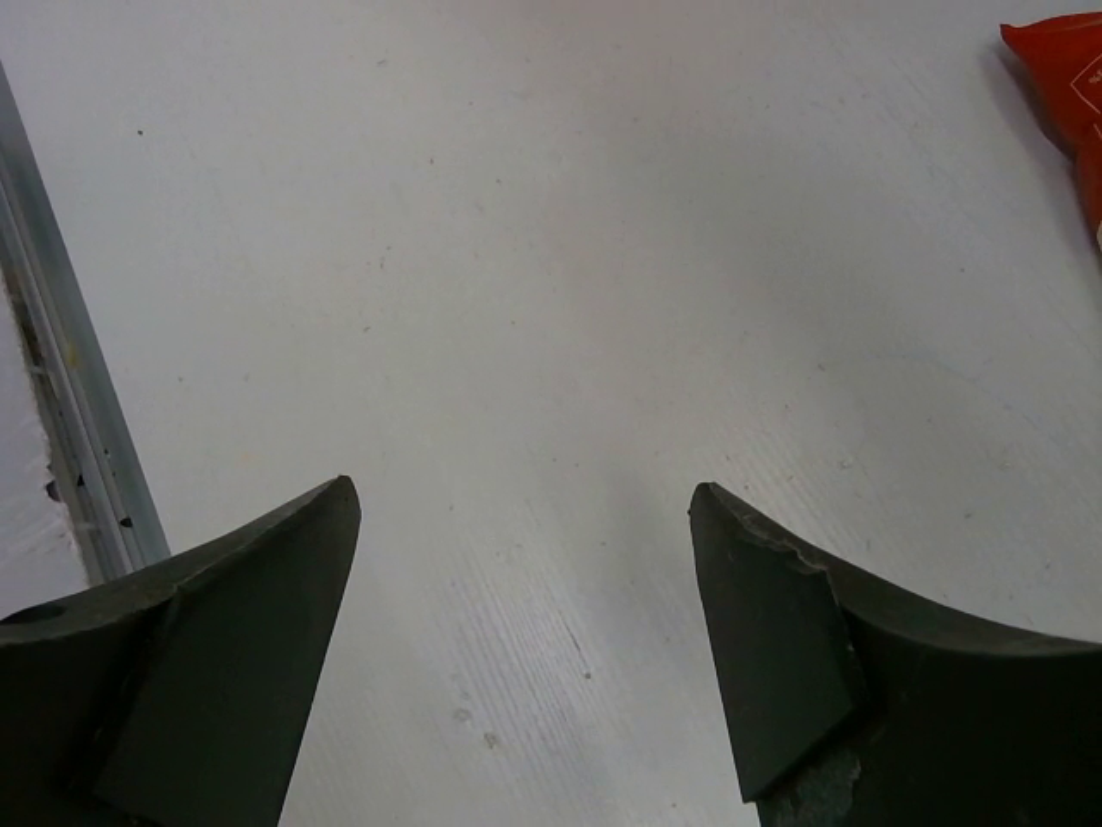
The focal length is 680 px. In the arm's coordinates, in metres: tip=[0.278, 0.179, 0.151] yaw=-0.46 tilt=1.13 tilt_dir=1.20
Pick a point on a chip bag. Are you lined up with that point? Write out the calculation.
Chip bag: at (1058, 50)
Going straight down, the gripper lands at: (597, 539)
Offset right in the image ≈ 0.178 m
Offset up in the image ≈ 0.173 m
Image right, in the arm's axes = (cos(yaw), sin(yaw)) = (cos(-0.46), sin(-0.46)) = (0.896, -0.444)
Image up, in the arm's axes = (-sin(yaw), cos(yaw)) = (0.444, 0.896)
Move = offset right · image right + offset up · image up = 0.178 · (0.896, -0.444) + 0.173 · (0.444, 0.896) = (0.236, 0.076) m
New position = tip + move = (0.278, 0.179) + (0.236, 0.076) = (0.514, 0.255) m
Distance to move = √(0.236² + 0.076²) = 0.248 m
Lined up (within 0.02 m)? 0.248 ≥ 0.02, so no
